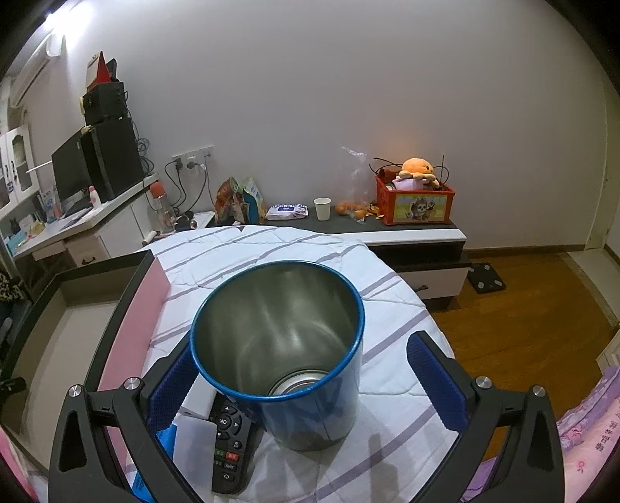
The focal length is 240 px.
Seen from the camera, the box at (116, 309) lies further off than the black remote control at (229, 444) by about 1.9 inches.
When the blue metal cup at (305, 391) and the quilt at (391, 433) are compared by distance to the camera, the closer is the blue metal cup.
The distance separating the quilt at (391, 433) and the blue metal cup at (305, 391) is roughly 4.4 inches.
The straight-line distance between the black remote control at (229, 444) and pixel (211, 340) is 3.5 inches.
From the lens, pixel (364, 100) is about 32.2 inches away.
